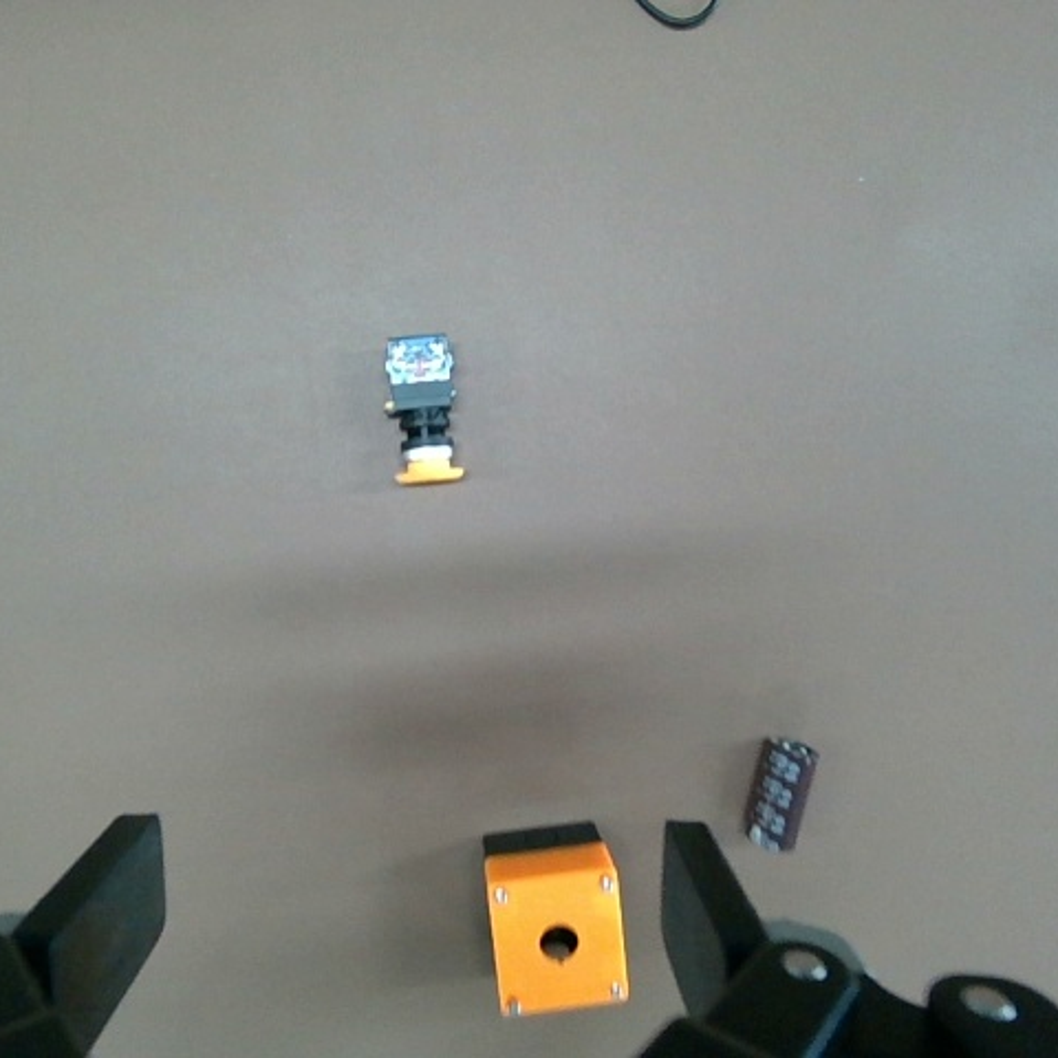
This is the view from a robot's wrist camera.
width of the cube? 74 mm
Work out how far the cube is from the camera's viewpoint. 467 mm
